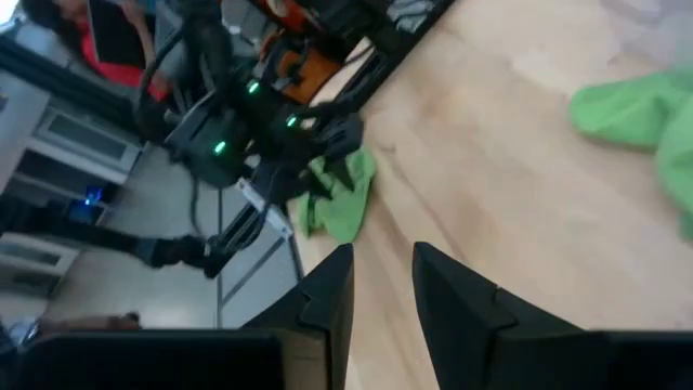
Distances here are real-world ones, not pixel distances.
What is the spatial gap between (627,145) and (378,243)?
28.9 cm

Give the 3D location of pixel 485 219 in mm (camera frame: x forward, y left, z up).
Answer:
(377, -149, -23)

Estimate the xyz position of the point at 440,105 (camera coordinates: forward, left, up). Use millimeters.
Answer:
(500, -132, 132)

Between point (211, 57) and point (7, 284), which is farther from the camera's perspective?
point (7, 284)

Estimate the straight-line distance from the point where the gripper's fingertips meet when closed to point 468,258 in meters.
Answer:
0.293

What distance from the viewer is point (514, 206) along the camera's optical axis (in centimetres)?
35.9

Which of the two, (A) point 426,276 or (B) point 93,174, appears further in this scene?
(B) point 93,174

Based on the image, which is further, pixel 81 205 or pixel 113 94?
pixel 81 205

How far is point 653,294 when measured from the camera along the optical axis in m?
0.255

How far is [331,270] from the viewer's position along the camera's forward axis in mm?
83

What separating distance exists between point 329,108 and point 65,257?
21.919 ft

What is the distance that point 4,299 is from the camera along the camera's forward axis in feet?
16.196

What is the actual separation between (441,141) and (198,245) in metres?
0.574

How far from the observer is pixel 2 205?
1.950ft

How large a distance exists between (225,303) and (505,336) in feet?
8.499

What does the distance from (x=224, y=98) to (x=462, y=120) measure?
29.4 cm

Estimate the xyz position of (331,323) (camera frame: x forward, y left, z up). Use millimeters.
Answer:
(61, 3, -22)

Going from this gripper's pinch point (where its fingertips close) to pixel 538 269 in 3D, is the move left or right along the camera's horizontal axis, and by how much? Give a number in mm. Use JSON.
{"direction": "right", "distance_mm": 164}

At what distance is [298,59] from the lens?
7.044ft

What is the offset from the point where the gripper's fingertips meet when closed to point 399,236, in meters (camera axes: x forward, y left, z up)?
(0.346, -0.056, -0.032)

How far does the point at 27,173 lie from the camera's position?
495.4cm

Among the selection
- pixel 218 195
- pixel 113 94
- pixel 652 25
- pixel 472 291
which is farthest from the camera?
pixel 218 195

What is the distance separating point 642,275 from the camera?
263 mm

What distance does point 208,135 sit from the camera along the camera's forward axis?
1.112 feet

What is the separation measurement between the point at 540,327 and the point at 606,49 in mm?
416

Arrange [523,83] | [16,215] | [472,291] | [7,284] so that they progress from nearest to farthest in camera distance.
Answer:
[472,291] → [523,83] → [16,215] → [7,284]

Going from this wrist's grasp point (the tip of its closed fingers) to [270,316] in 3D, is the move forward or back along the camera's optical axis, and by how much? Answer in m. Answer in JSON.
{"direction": "back", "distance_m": 0.046}
